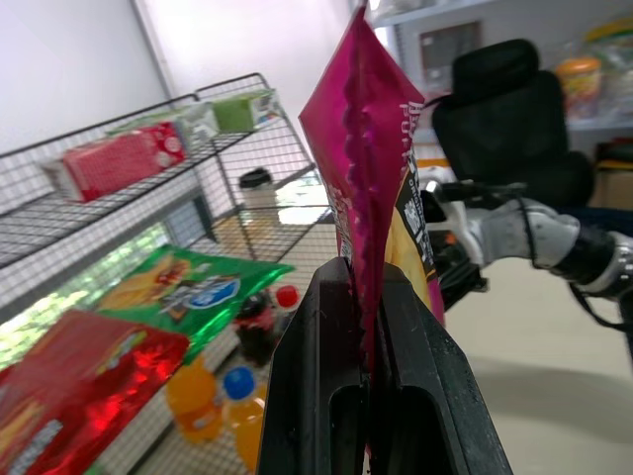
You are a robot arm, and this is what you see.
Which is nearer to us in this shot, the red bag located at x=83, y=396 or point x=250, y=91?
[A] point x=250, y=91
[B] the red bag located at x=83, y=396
B
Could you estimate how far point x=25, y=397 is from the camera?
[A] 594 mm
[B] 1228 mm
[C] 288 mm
C
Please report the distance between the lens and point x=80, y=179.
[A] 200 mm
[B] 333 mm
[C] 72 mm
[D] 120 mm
B
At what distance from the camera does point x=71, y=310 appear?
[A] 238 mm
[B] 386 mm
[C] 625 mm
B
